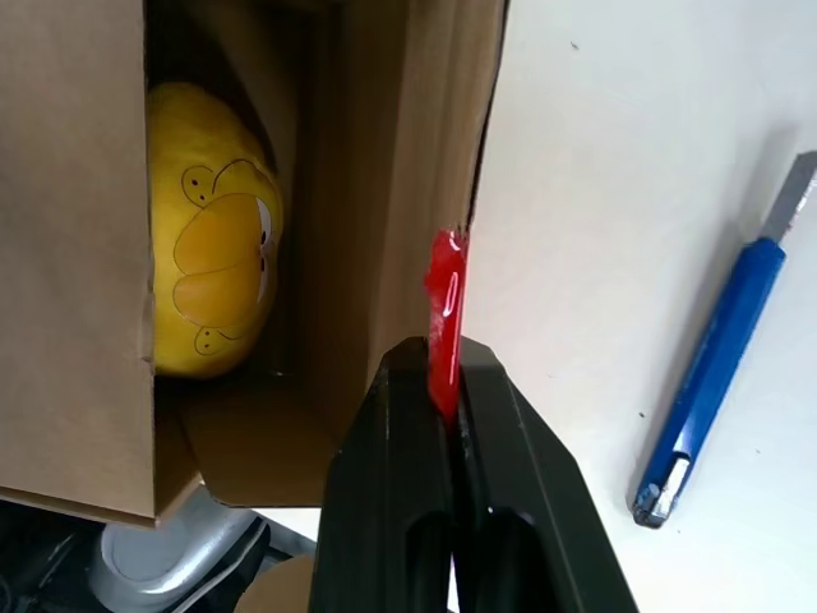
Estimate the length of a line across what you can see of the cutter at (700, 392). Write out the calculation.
Physical size ≈ 15.6 cm
Edges: (643, 524), (808, 150)
Apparent size = √((808 − 643)² + (524 − 150)²) = 409 px
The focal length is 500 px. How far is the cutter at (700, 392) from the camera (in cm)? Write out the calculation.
Distance from the camera = focal length × physical size ÷ apparent size = 500 × 15.6 ÷ 409 = 19.1 cm
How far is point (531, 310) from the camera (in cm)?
20.0
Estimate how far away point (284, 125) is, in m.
0.179
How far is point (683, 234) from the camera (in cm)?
18.8
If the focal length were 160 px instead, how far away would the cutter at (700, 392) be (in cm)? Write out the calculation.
Distance from the camera = focal length × physical size ÷ apparent size = 160 × 15.6 ÷ 409 = 6.1 cm
